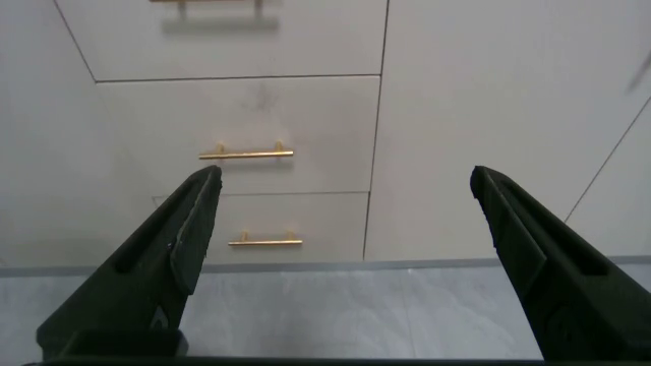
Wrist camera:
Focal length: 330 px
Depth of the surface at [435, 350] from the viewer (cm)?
65.9 cm
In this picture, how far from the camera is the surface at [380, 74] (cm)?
43.2 cm
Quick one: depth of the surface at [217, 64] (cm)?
41.9 cm
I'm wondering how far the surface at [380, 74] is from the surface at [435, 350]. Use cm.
54.6 cm
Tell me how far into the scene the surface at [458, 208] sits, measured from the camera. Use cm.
59.5 cm
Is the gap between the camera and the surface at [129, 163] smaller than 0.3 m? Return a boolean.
False
